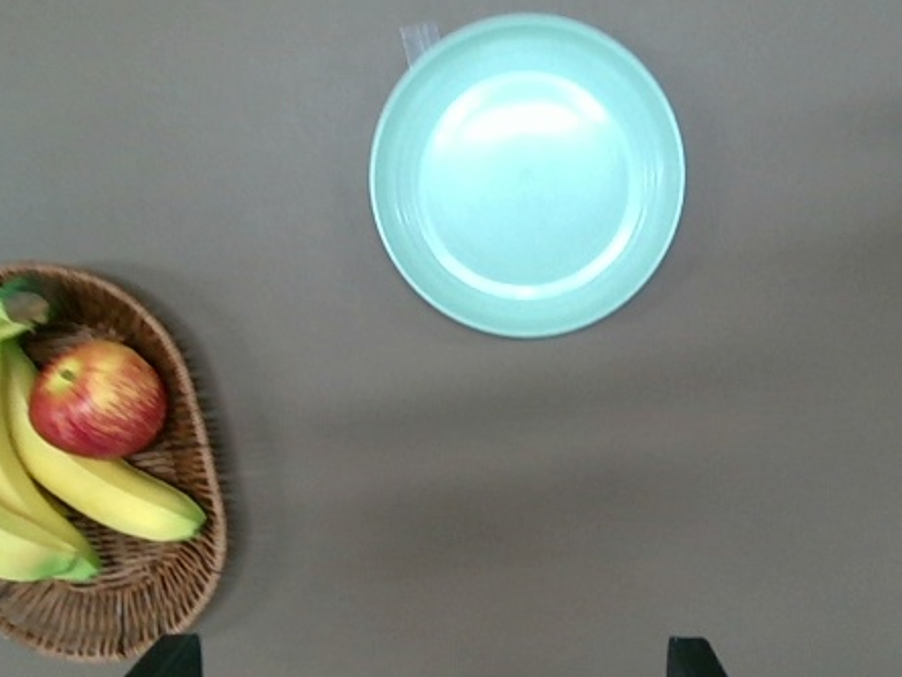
Question: If the camera pans right, does the red apple leave the frame later or earlier than whatever is at the centre right now?
Answer: Earlier

Question: The red apple would end up on which side, right or left, if the picture were turned through 360°?
Answer: Left

